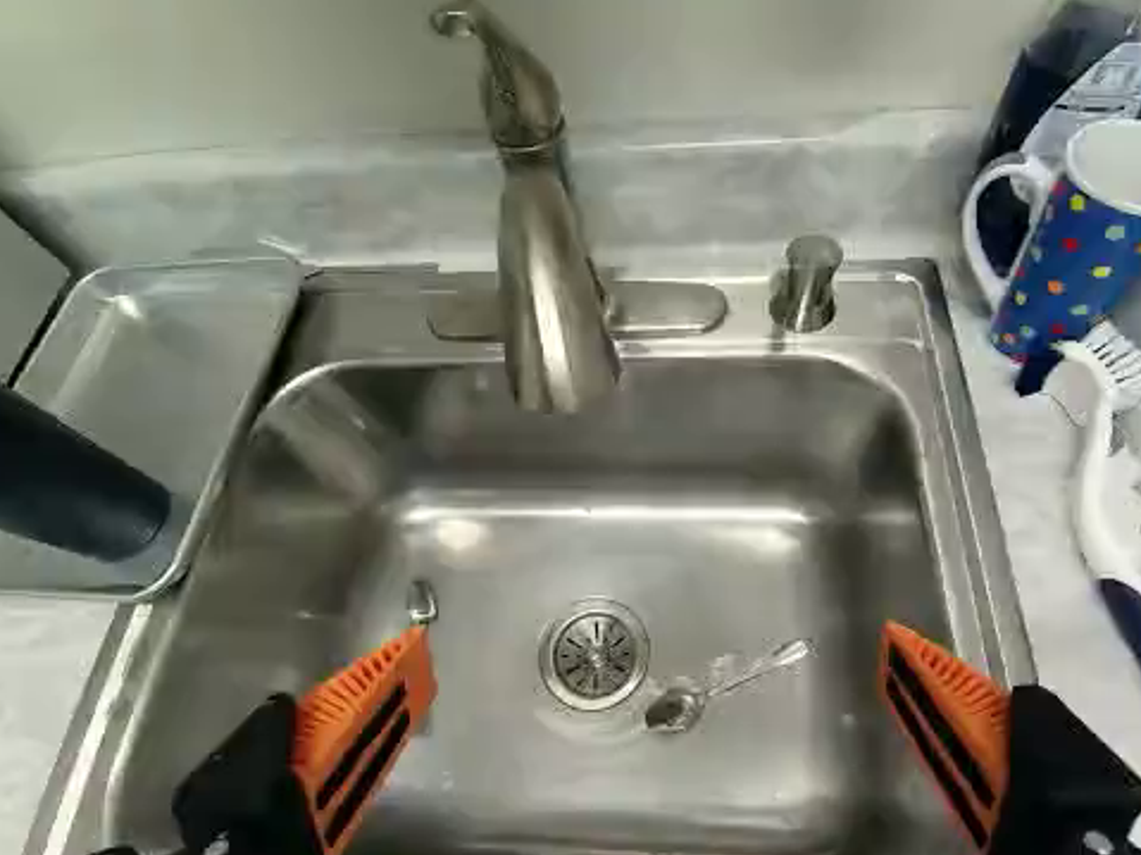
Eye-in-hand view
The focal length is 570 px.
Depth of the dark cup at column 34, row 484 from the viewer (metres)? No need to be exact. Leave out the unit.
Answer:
0.35
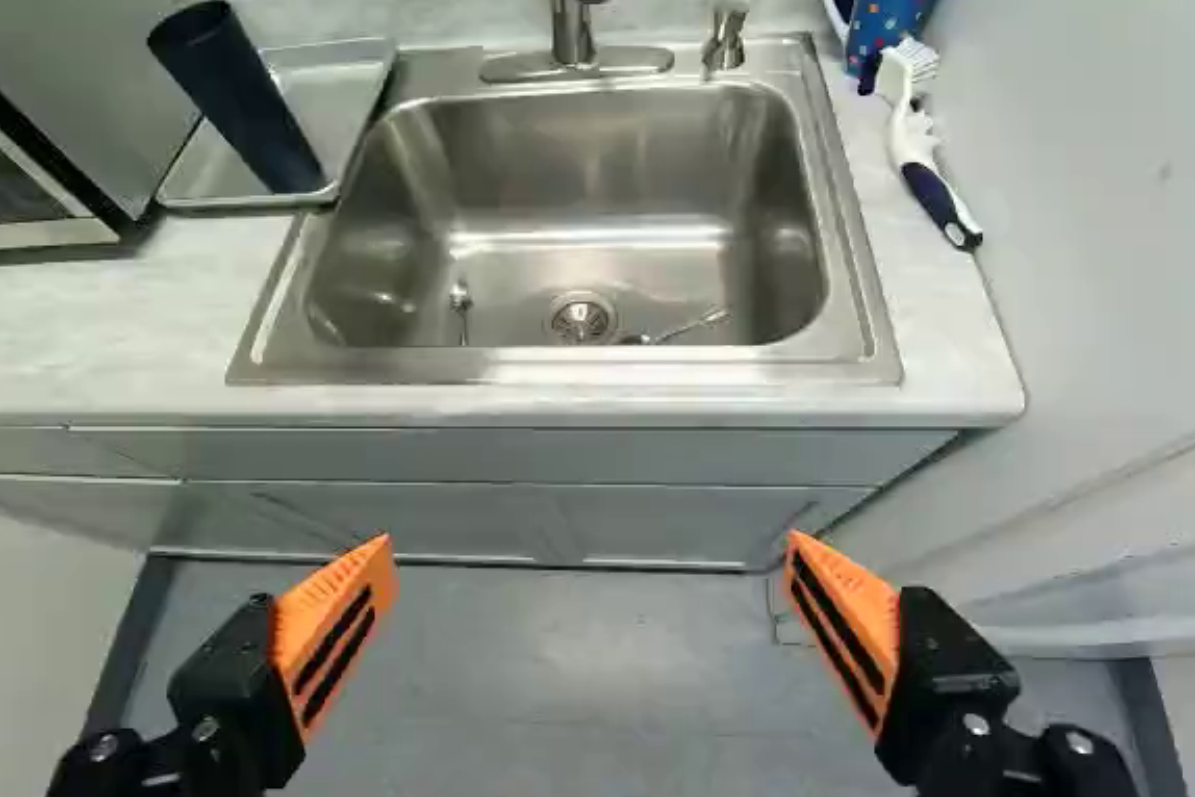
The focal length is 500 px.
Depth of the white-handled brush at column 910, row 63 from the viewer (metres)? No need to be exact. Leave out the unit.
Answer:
0.54
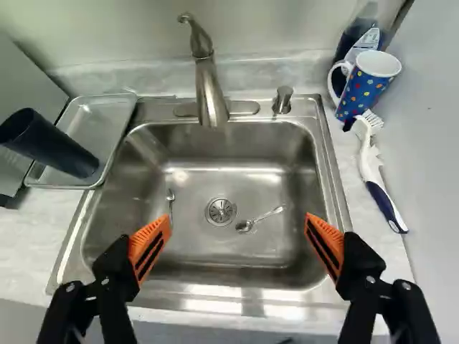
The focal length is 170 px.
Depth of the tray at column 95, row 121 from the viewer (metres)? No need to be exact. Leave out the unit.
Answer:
0.54
